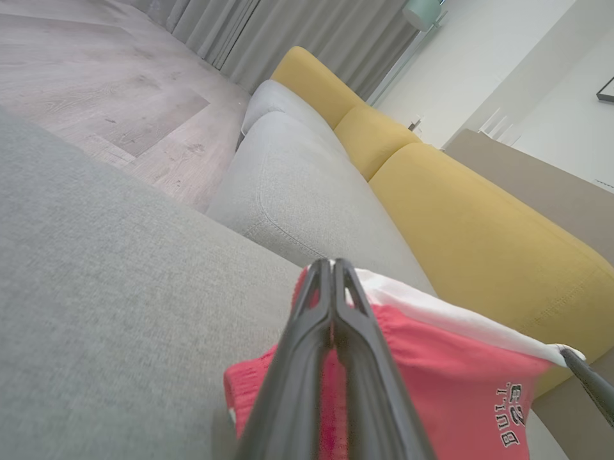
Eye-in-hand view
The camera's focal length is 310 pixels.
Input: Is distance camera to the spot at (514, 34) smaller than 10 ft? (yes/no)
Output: Yes.
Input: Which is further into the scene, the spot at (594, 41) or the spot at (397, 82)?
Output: The spot at (397, 82).
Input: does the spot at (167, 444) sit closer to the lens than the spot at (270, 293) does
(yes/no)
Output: Yes.
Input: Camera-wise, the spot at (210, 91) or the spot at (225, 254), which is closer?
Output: The spot at (225, 254).
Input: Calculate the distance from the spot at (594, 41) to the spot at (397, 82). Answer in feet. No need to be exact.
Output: 5 ft.
